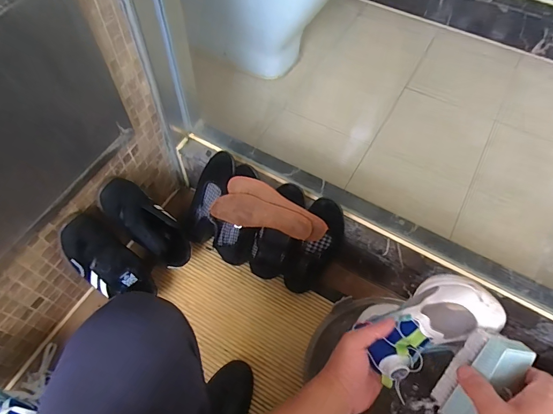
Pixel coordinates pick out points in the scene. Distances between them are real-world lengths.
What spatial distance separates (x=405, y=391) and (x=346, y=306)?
0.176m

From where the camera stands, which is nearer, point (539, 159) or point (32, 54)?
point (32, 54)

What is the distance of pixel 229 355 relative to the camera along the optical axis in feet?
2.638

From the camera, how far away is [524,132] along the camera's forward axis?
3.961ft

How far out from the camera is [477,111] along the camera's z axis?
1.258 m

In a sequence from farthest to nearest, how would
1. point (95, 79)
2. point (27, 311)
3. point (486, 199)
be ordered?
point (486, 199) → point (27, 311) → point (95, 79)

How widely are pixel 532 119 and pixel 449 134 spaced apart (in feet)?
0.921

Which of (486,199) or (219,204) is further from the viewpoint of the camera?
(486,199)

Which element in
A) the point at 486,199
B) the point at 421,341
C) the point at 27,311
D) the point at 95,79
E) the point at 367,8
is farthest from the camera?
the point at 367,8

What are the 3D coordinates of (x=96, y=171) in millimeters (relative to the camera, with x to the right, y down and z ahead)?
(-363, -70, 746)

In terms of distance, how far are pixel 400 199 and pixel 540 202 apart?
0.383 meters

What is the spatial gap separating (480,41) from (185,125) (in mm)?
1166

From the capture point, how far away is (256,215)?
85.7 centimetres

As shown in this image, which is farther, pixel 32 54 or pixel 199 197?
pixel 199 197

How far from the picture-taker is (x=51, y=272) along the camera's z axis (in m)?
0.766

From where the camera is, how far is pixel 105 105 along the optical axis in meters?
0.693

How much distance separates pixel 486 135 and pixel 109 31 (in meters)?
1.090

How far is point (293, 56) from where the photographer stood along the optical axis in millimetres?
1308

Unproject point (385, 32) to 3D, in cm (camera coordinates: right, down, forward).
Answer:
(41.1, -66.5, 147.1)

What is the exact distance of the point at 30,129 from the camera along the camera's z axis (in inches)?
22.66

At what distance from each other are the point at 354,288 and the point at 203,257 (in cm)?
37.9

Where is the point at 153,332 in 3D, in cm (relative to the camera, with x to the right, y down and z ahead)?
(-13.3, 13.6, 40.0)

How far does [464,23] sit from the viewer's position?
1468 millimetres
